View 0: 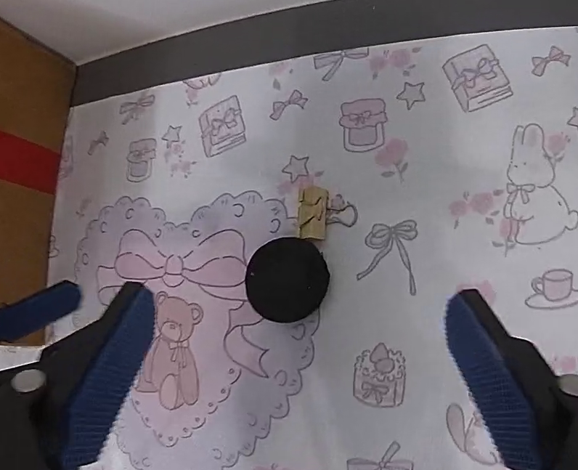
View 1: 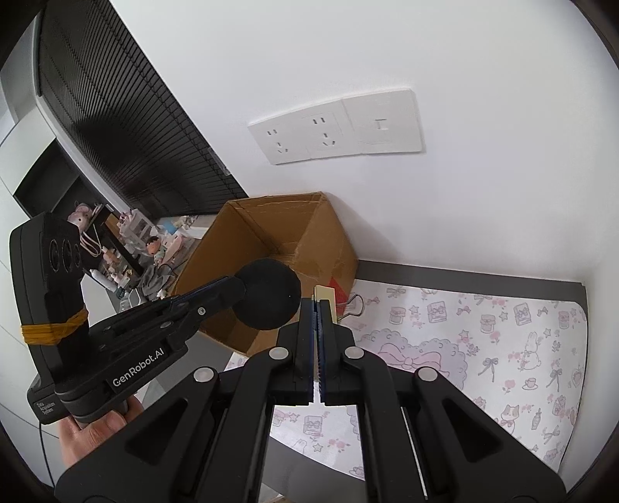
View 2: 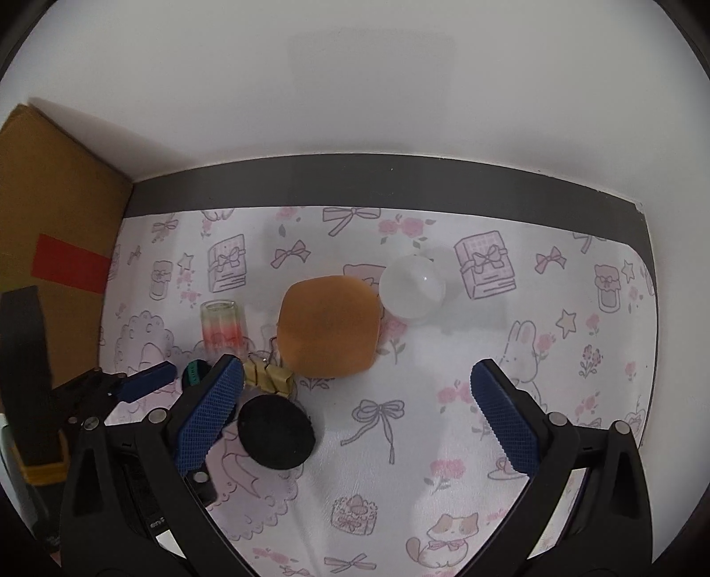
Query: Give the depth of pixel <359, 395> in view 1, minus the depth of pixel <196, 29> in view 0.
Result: -12 inches.
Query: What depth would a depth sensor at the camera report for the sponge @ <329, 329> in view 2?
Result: Approximately 6 inches.
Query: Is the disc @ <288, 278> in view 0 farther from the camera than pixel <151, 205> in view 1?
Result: No.
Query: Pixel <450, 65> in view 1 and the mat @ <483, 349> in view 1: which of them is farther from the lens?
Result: The mat @ <483, 349> in view 1.
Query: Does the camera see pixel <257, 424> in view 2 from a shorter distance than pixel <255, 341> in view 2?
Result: Yes.
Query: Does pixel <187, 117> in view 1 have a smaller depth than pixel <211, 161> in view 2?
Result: No.
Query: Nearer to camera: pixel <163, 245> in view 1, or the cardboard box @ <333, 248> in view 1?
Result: The cardboard box @ <333, 248> in view 1.
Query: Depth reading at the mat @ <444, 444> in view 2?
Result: Approximately 6 inches.
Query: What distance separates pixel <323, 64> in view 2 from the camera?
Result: Approximately 5 inches.
